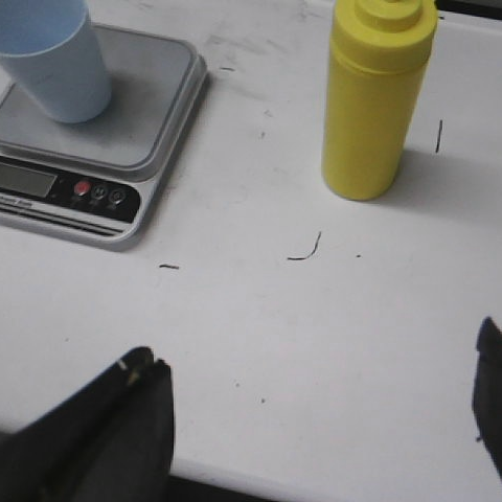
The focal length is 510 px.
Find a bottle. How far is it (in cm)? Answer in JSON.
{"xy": [381, 39], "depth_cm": 28.8}
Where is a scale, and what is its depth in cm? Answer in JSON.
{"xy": [84, 182], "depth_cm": 40.7}
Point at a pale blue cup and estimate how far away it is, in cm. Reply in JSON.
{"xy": [65, 60], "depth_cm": 34.8}
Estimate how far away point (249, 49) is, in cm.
51.1
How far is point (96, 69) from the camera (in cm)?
38.3
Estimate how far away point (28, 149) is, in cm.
40.4
